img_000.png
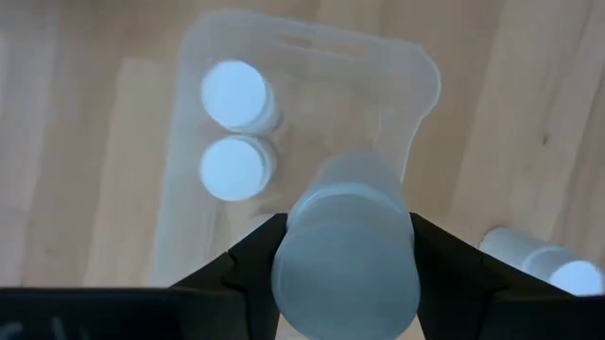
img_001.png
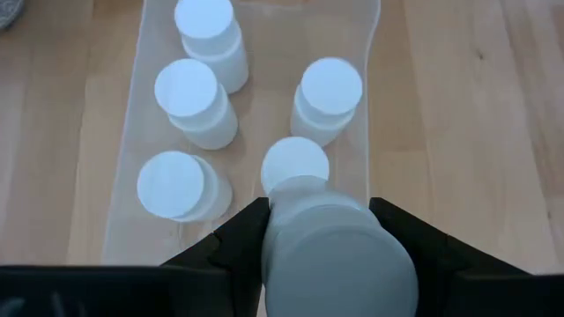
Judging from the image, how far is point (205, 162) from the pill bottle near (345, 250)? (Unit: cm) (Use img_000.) 12.4 cm
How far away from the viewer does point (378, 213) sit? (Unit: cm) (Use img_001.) 9.2 cm
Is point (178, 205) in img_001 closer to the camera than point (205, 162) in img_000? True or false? True
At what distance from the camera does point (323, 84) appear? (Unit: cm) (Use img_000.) 24.2 cm
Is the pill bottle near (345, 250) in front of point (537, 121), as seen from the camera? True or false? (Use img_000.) True
